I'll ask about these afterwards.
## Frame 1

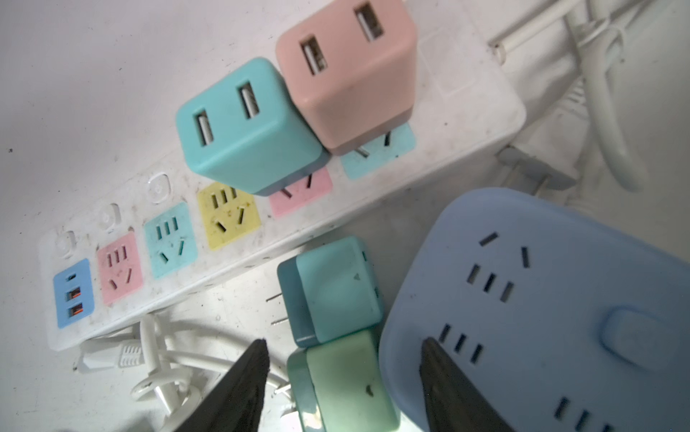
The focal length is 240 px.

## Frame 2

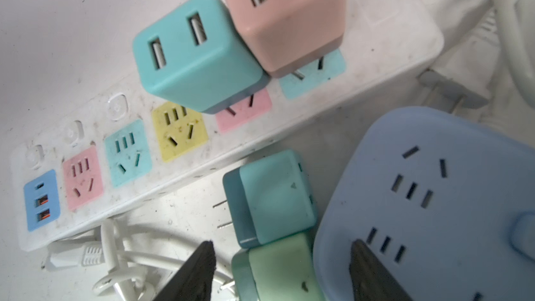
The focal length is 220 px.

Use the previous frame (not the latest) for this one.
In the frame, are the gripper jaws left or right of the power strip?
Left
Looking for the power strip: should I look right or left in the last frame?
Right
